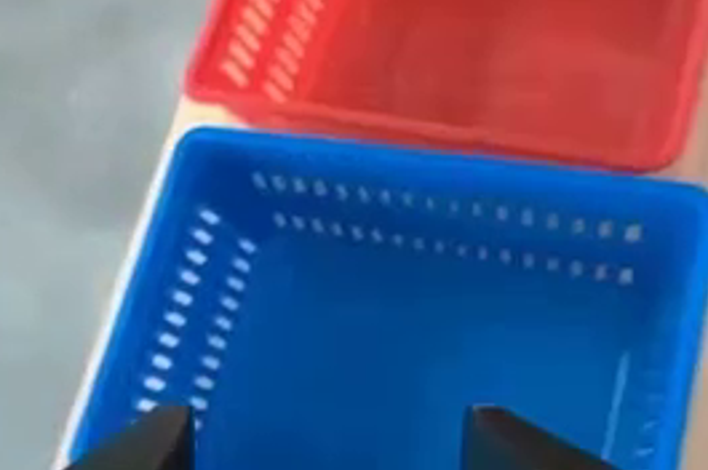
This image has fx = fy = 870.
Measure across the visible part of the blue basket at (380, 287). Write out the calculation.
Real size ≈ 15.9 cm
Opposite edges: (119, 316), (684, 420)
Size in the image = √((684 - 119)² + (420 - 316)²) = 574 px
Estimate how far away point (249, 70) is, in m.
0.315
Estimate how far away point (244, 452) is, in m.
0.293
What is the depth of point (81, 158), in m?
1.688
